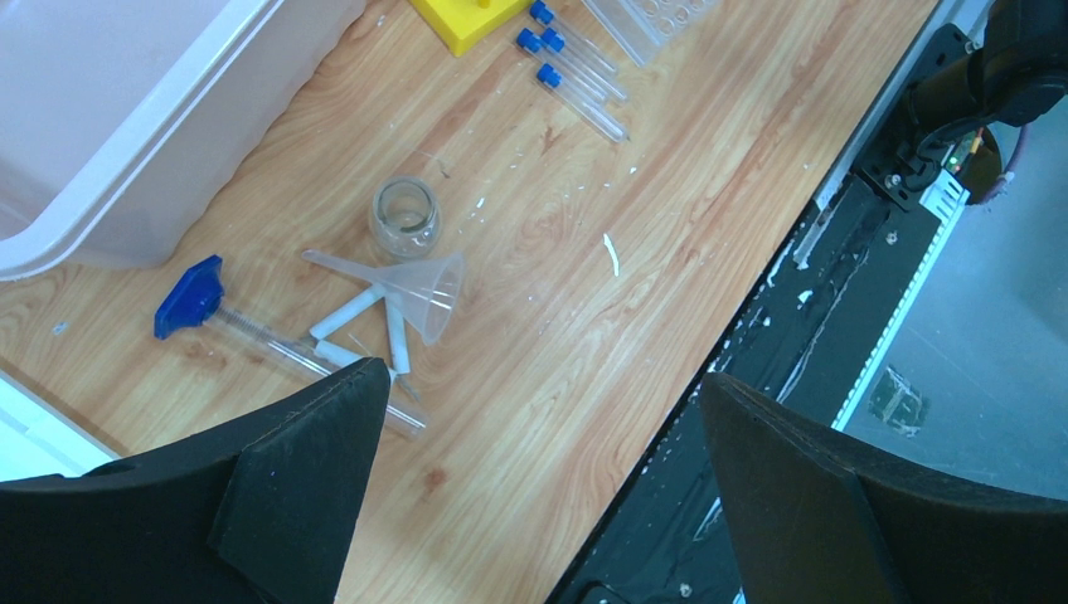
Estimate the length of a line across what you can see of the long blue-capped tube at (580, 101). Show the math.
Real size ≈ 8.5 cm
Opposite edges: (540, 68), (625, 138)
Size in the image = sqrt((625 - 540)^2 + (138 - 68)^2) = 110 px
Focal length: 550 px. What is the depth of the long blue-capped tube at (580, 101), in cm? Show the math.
Distance from the camera = focal length * real size / size in the image = 550 * 8.5 / 110 = 42.5 cm
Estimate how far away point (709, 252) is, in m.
0.440
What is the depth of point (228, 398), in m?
0.345
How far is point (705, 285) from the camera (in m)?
0.436
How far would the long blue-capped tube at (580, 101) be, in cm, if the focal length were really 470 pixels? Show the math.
Distance from the camera = focal length * real size / size in the image = 470 * 8.5 / 110 = 36.3 cm
